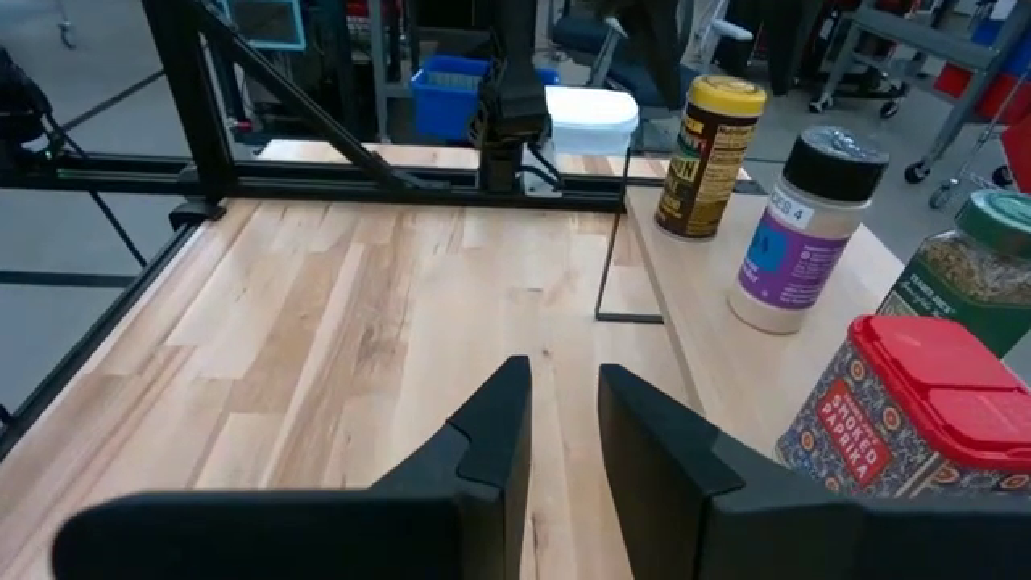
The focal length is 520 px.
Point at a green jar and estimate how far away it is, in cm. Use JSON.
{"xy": [964, 281], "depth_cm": 23.3}
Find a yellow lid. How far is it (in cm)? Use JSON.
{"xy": [720, 94], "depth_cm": 32.9}
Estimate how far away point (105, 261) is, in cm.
186.9
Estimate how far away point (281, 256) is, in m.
0.58
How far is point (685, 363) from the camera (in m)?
0.29
